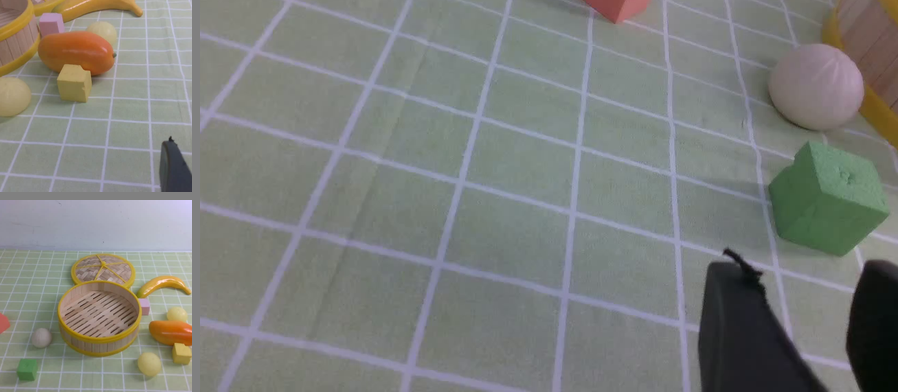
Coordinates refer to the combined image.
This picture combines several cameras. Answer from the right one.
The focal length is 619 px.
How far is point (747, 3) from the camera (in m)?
0.432
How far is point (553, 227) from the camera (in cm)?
24.7
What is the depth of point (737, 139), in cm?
32.5
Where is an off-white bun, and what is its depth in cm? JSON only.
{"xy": [815, 86], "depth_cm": 33.9}
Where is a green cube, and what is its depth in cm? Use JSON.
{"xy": [829, 197], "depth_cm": 26.6}
